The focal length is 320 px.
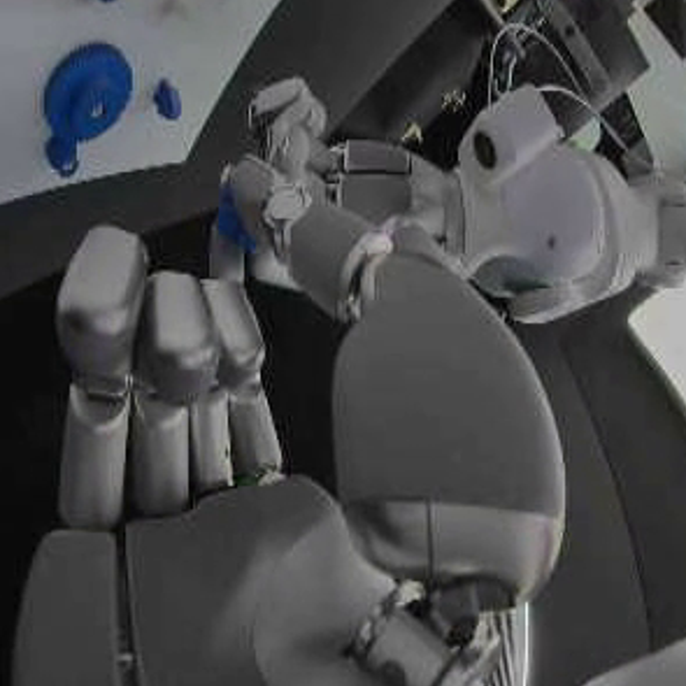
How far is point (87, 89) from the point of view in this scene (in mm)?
112

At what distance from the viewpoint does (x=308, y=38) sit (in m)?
0.284

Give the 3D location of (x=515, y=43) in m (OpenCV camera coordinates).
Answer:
(0.665, -0.817, 0.835)

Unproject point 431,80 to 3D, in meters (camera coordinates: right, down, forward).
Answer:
(0.445, -0.936, 1.211)

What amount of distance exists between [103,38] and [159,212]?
25.9cm

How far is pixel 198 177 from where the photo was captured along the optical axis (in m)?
0.362

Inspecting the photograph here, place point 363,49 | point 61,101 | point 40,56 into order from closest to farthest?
point 40,56 < point 61,101 < point 363,49

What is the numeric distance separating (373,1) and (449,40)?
3.478 ft

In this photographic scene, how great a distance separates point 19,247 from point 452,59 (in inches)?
62.61

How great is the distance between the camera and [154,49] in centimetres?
14.6

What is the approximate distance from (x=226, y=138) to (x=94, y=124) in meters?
0.225

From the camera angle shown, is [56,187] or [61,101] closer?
[61,101]

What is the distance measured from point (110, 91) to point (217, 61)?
11.2cm

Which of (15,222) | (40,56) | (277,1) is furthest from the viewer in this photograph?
(277,1)

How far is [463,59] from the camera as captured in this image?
1.211m

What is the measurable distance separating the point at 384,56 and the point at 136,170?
1.577 ft

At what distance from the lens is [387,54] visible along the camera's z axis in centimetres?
48.9

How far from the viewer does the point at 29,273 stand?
200 millimetres

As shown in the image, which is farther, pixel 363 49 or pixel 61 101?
pixel 363 49

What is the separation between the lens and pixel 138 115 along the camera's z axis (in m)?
0.183

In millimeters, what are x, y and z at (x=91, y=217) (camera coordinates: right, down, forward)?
(-249, -97, 234)

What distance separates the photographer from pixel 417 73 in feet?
3.713

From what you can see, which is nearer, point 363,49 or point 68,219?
point 68,219
